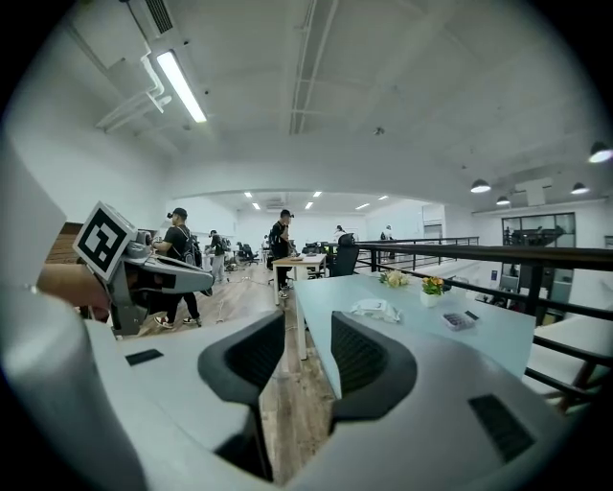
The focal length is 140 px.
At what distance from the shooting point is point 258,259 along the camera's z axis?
5.726 m

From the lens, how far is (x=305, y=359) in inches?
44.42

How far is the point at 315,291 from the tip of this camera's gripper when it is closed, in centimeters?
82.2

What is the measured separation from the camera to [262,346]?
0.244 ft

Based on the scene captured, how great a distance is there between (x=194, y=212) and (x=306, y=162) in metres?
3.571

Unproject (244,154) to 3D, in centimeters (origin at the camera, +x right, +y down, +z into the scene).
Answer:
(-130.6, -181.6, 258.6)

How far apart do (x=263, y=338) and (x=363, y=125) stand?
144.37 inches

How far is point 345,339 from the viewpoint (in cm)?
8.0

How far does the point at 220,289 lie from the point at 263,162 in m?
3.004

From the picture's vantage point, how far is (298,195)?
5277 mm

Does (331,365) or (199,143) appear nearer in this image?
(331,365)

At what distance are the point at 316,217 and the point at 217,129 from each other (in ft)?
14.070

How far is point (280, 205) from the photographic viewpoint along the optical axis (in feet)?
18.616

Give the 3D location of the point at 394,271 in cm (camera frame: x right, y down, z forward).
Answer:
(58.9, 20.0, 89.1)

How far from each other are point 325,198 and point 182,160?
4.393 metres

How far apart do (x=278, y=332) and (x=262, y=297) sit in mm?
2867

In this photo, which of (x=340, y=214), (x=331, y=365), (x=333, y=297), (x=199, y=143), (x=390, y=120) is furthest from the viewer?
(x=340, y=214)

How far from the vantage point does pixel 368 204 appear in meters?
5.189

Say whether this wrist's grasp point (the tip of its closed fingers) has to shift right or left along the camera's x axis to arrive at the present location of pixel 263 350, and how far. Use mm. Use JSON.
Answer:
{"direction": "left", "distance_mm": 20}

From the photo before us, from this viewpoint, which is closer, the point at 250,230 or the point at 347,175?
the point at 347,175

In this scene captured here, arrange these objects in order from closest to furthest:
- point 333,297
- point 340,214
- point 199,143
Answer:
1. point 333,297
2. point 199,143
3. point 340,214

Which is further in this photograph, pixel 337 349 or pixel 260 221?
pixel 260 221

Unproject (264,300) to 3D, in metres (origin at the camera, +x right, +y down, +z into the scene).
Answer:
(-0.795, 1.075, 2.506)

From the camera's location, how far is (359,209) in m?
5.430

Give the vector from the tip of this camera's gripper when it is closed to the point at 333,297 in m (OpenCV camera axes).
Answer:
(0.150, 0.252, 0.655)

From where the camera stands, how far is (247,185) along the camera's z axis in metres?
2.651

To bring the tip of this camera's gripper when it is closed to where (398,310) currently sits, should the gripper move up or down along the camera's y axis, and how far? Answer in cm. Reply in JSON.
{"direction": "down", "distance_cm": 24.7}
